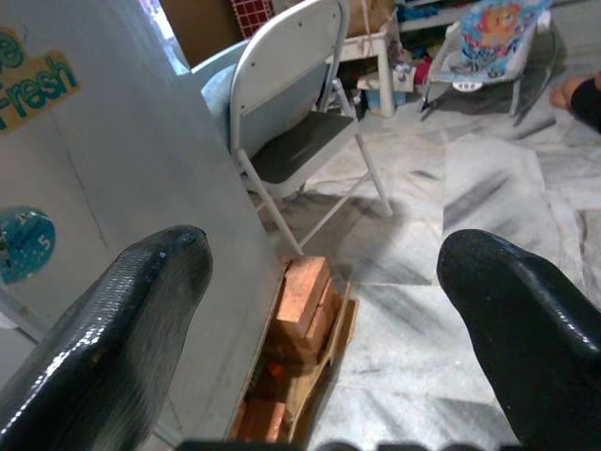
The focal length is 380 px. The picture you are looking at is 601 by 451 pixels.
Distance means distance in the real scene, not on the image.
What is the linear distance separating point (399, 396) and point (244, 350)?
1.240ft

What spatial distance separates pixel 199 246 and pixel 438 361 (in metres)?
0.928

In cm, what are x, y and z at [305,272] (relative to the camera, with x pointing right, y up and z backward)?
(0.5, -11.2, -95.4)

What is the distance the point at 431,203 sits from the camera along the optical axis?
51.34 inches

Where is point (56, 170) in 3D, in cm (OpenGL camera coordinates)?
(-26.5, 6.1, -41.0)

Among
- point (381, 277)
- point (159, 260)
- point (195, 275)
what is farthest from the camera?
point (381, 277)

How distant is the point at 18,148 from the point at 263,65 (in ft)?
1.730

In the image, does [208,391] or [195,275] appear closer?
[195,275]

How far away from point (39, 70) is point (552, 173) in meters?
1.399

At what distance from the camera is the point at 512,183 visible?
1276 millimetres

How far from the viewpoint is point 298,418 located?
2.706 feet

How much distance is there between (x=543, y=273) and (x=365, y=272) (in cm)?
109.6

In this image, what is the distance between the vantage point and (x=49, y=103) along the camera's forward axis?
1.330ft

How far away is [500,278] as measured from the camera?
0.078m

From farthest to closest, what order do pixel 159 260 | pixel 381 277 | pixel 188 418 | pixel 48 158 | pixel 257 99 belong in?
pixel 381 277 > pixel 257 99 > pixel 188 418 > pixel 48 158 > pixel 159 260

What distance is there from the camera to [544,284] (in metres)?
0.070

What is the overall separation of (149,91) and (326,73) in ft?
2.040

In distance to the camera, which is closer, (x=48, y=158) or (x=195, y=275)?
(x=195, y=275)

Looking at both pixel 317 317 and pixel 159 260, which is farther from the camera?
pixel 317 317

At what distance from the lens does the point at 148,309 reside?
2.59 inches

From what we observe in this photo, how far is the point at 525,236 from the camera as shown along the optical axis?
3.599 ft

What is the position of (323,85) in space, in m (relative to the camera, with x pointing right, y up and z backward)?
(0.057, 0.407, -1.097)

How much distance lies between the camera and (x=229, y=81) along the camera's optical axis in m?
0.776
